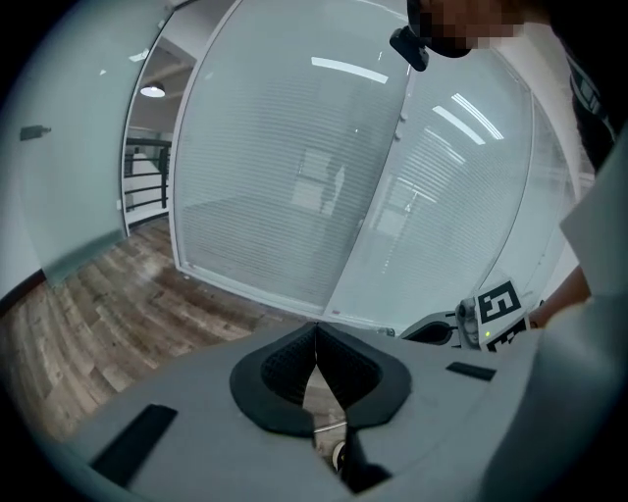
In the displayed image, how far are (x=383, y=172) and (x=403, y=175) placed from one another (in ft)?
0.34

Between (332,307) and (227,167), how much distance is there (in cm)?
99.6

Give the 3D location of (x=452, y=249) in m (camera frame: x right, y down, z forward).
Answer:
(0.823, -0.007, 0.701)

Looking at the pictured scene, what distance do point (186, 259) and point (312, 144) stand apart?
1.11 metres

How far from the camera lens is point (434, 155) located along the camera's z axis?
0.52 metres

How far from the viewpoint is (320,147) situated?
0.56 metres

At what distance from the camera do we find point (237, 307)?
83.5 centimetres

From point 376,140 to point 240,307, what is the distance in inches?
45.54

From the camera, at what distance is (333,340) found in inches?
3.35

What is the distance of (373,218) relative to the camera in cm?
67.3

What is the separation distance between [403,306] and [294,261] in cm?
78.9

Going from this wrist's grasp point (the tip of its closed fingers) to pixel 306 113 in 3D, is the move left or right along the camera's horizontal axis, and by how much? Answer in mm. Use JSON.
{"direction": "left", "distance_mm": 46}

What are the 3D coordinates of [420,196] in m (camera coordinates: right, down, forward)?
(0.509, -0.264, 0.608)

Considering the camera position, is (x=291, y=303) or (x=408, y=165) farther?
(x=291, y=303)

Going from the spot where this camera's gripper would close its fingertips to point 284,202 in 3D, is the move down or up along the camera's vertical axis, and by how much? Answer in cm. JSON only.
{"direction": "up", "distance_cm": 28.5}

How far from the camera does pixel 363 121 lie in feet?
1.63

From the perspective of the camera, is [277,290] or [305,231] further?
[277,290]

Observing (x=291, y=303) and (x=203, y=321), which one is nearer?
(x=203, y=321)

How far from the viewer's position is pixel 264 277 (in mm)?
885

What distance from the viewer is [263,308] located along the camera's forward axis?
0.90 metres

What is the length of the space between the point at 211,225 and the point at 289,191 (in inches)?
20.27

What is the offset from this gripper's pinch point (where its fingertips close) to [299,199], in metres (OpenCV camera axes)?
(-0.082, -0.294, 0.560)

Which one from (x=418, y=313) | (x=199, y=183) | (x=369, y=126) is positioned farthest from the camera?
(x=418, y=313)

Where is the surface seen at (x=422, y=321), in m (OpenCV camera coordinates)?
(0.181, 0.120, 0.205)

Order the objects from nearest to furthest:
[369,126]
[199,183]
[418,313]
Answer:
1. [369,126]
2. [199,183]
3. [418,313]

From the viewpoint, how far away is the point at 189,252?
85.0cm

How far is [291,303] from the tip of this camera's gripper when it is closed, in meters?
0.90
